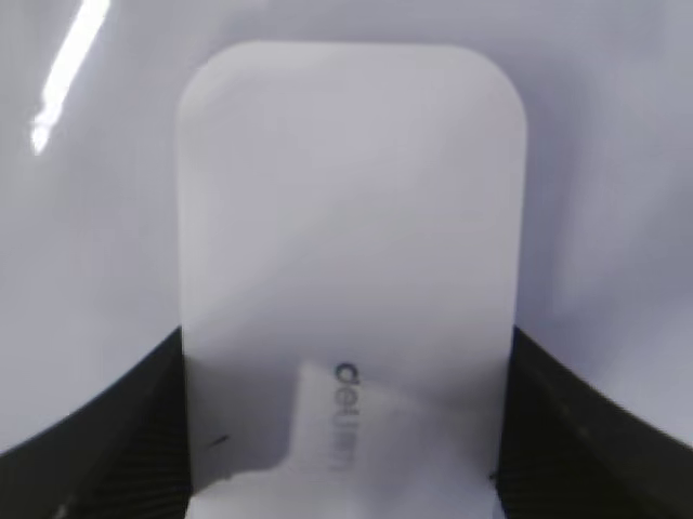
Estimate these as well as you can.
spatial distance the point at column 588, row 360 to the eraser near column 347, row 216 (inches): 2.7
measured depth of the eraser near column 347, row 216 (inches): 3.7
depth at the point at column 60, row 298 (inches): 5.0
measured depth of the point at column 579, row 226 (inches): 4.5
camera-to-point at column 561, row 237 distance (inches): 4.5
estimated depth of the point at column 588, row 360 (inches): 4.8
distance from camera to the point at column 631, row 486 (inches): 2.5
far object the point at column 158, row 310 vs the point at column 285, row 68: point at column 158, row 310
